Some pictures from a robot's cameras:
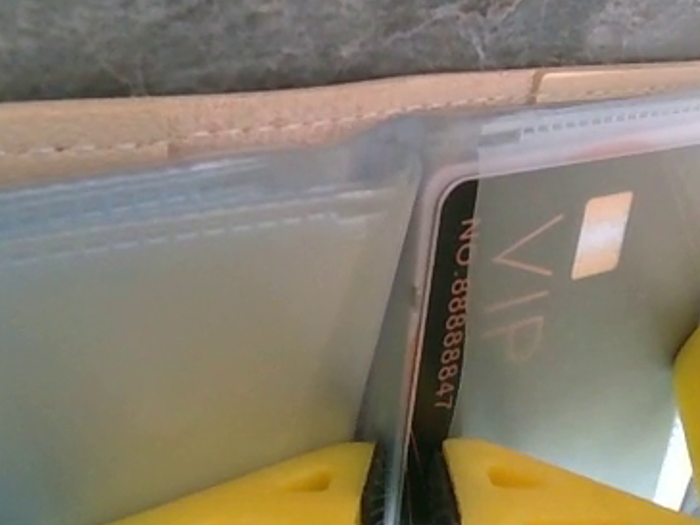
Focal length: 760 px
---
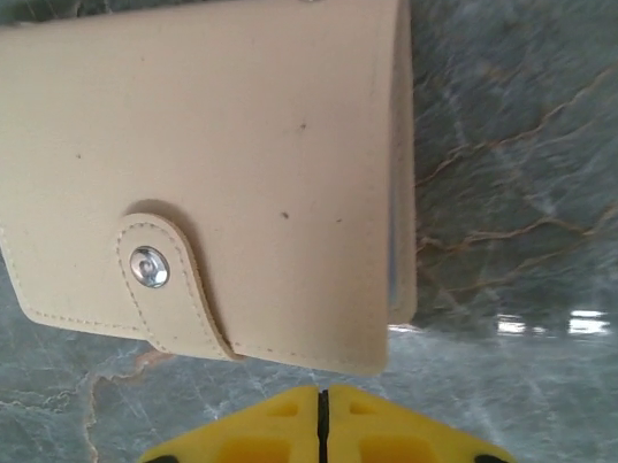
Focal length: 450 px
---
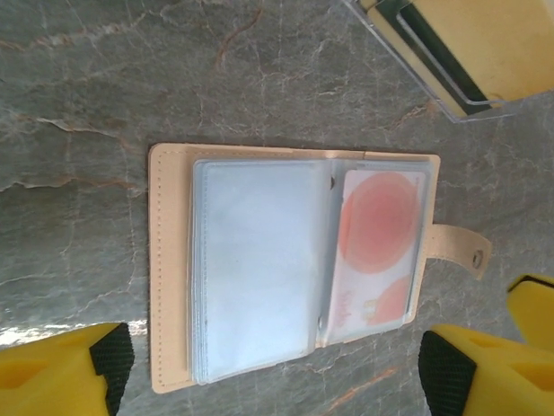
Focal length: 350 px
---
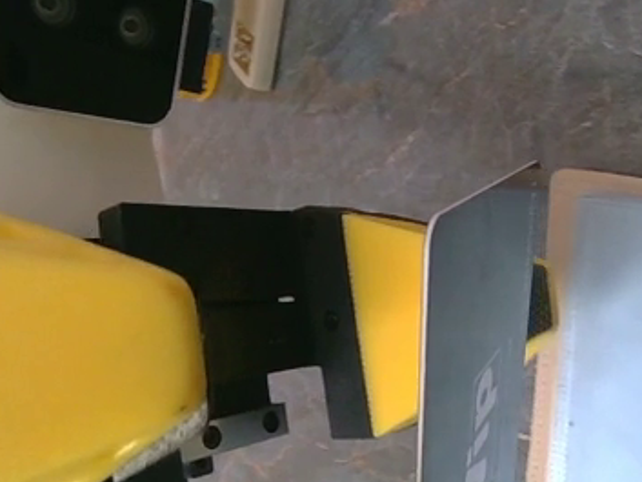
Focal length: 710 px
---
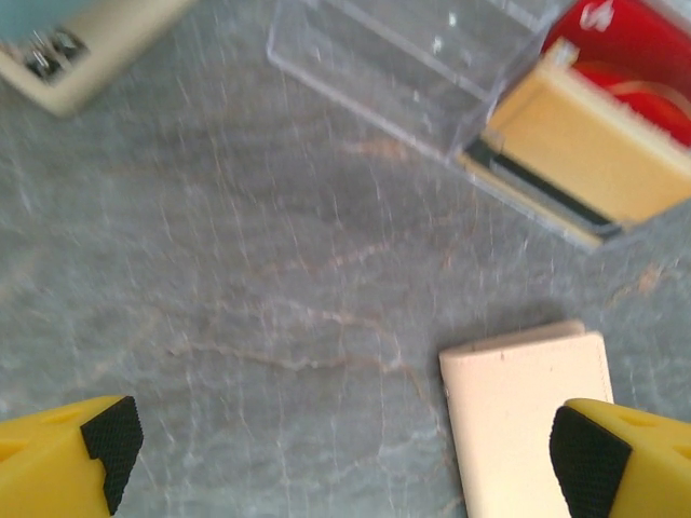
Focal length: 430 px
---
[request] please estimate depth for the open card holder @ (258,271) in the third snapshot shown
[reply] 15.4 cm
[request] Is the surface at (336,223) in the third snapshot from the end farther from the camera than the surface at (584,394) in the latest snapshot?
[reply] nope
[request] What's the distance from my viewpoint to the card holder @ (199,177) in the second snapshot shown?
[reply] 9.3 cm
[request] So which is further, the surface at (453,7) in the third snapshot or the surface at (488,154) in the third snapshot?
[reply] the surface at (488,154) in the third snapshot
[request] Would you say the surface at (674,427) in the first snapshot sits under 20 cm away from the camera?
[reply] yep
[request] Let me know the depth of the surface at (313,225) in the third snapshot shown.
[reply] 16.2 cm
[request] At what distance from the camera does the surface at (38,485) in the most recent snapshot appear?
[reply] 6.5 cm
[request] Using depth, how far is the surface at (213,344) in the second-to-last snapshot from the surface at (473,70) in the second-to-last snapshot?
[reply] 13.1 cm
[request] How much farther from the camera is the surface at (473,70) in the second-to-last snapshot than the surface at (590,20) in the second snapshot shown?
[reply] 16.3 cm
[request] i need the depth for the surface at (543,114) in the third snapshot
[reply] 24.7 cm
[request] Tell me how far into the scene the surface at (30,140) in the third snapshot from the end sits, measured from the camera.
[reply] 11.1 cm
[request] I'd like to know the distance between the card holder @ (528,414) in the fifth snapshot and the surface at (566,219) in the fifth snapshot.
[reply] 9.9 cm
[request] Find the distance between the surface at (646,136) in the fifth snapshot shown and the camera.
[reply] 17.3 cm
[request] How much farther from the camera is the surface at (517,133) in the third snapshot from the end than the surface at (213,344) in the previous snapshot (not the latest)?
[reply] 6.0 cm
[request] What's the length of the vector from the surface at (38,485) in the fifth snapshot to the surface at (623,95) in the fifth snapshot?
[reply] 22.6 cm
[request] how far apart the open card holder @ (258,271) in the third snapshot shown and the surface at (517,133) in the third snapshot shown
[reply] 20.4 cm
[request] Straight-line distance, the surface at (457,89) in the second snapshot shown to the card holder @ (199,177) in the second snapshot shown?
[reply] 5.5 cm
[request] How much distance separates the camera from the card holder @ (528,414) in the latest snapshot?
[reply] 19.3 cm
